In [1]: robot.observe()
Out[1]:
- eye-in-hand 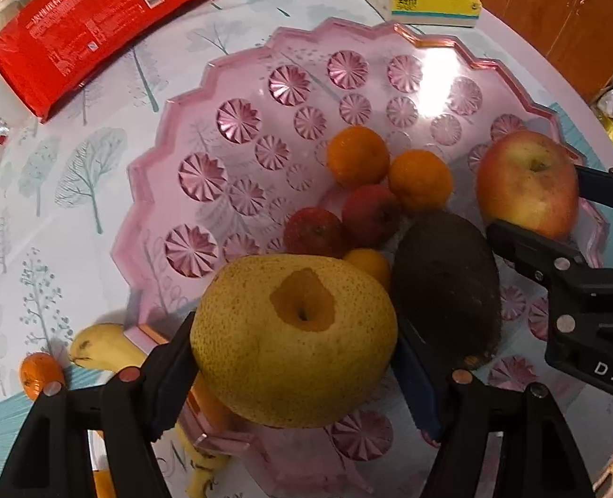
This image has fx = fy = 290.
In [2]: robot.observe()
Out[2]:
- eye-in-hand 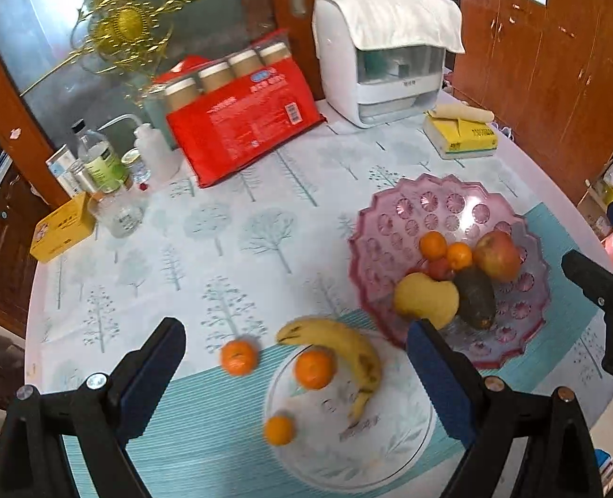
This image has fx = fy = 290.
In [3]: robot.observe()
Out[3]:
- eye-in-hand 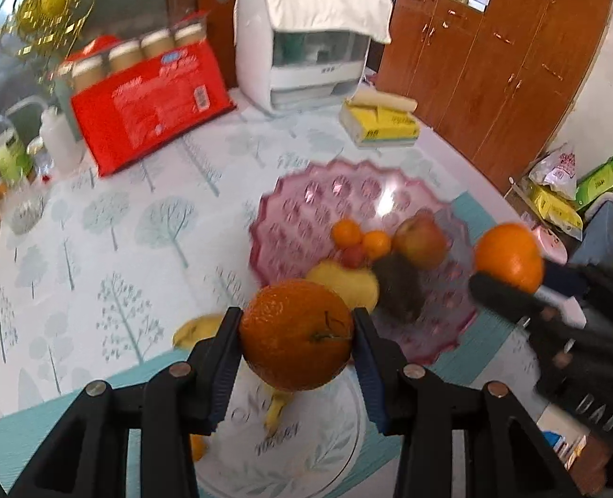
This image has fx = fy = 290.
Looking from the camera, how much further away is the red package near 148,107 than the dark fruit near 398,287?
0.083 metres
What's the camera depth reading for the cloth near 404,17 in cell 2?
0.371 metres
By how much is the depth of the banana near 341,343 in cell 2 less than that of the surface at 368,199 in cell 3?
0.082 metres
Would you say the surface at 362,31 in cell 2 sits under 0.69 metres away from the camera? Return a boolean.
true
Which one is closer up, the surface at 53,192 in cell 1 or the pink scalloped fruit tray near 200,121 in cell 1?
the pink scalloped fruit tray near 200,121 in cell 1
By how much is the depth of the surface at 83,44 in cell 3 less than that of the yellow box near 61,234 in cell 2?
0.124 metres
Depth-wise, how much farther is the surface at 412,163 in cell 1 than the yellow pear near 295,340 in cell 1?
0.075 metres
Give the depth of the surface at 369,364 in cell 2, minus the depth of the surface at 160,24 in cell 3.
-0.118 metres
